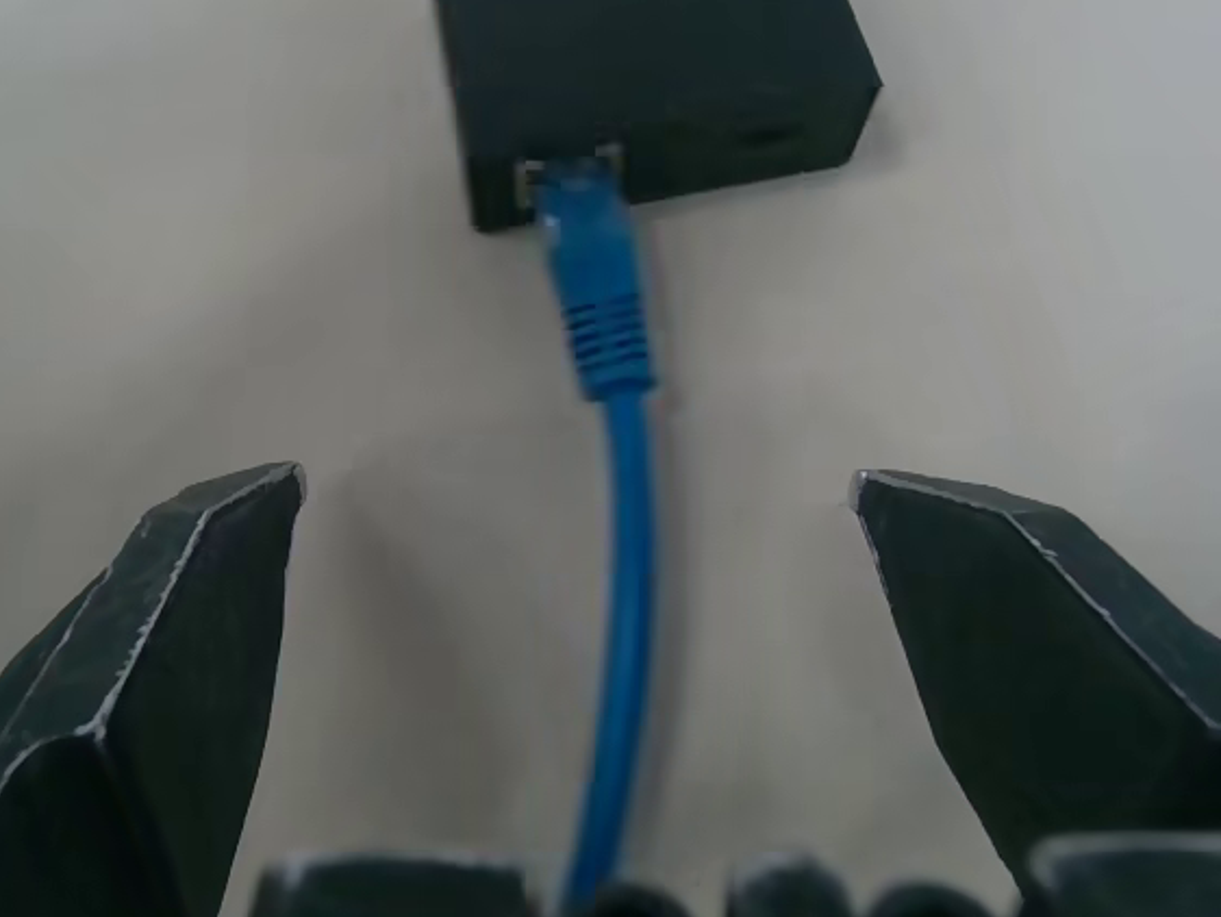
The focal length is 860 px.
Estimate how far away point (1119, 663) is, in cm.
6.1
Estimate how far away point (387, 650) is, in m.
0.102
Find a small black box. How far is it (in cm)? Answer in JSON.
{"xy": [668, 18], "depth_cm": 11.6}
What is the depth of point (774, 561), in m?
0.104
